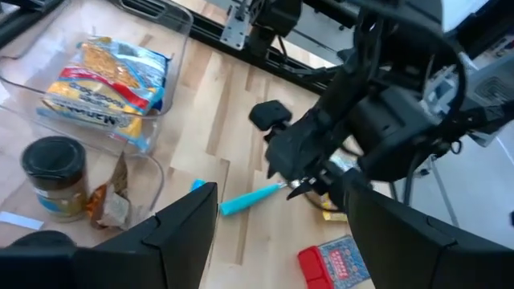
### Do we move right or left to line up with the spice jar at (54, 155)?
To line up with the spice jar, the gripper must shift left.

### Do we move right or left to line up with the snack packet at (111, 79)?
To line up with the snack packet at (111, 79), the gripper must shift left.

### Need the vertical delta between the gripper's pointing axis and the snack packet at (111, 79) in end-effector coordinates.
According to the wrist camera, the snack packet at (111, 79) sits relative to the claw's center line at 2 cm up.

